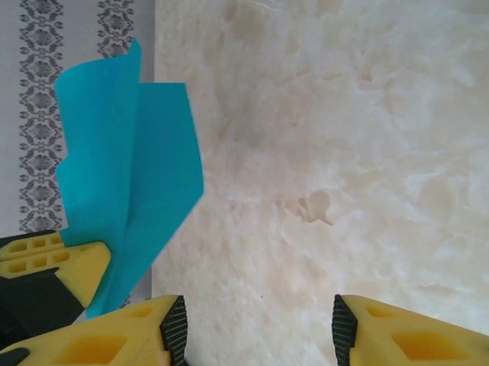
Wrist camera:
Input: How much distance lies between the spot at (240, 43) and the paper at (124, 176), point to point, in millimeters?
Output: 247 millimeters
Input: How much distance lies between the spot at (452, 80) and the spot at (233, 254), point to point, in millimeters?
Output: 300 millimeters
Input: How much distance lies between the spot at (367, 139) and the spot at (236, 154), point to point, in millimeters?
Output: 196 millimeters
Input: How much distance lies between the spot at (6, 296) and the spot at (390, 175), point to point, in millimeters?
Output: 239 millimeters
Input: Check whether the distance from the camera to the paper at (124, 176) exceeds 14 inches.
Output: no
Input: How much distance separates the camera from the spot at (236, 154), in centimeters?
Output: 41.2 centimeters
